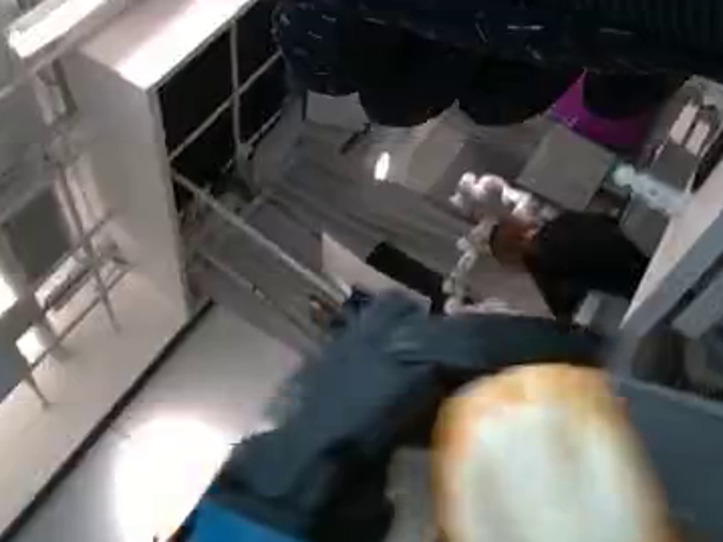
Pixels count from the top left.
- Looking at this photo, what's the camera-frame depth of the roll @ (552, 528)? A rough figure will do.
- 6 inches
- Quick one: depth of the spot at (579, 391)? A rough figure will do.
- 7 inches
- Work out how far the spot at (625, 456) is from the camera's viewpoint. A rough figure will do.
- 6 inches
